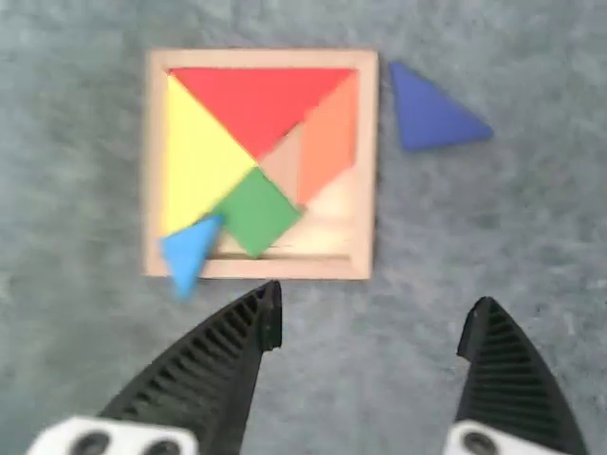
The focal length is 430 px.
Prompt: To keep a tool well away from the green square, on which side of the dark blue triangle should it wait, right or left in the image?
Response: right

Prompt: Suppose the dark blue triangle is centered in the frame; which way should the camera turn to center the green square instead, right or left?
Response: left

